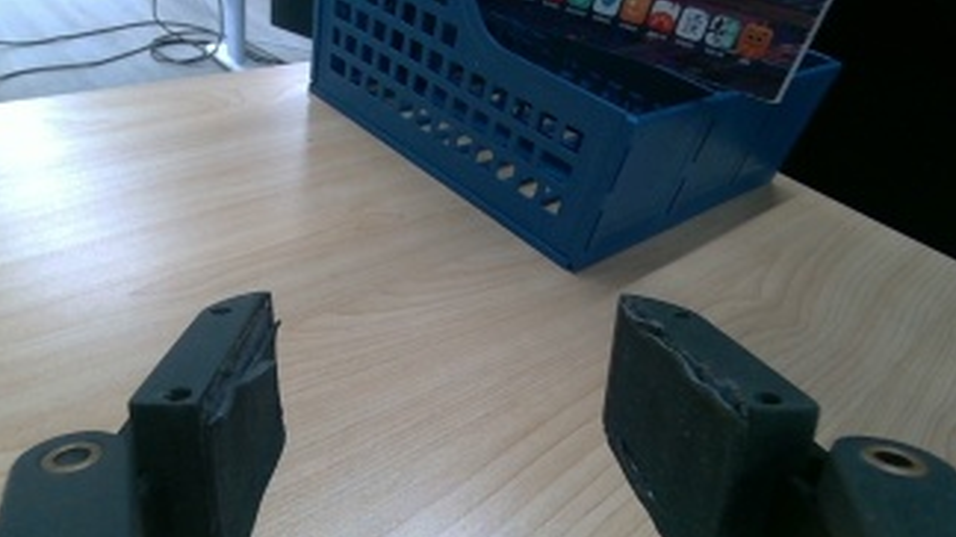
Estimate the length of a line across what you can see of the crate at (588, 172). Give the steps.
Actual span ≈ 32.7 cm
Edge pixels: (329, 102), (775, 173)
Span in the image = sqrt((775 - 329)^2 + (173 - 102)^2) = 452 px
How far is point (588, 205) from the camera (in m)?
0.33
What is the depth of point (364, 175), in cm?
39.5
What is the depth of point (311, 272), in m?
0.32
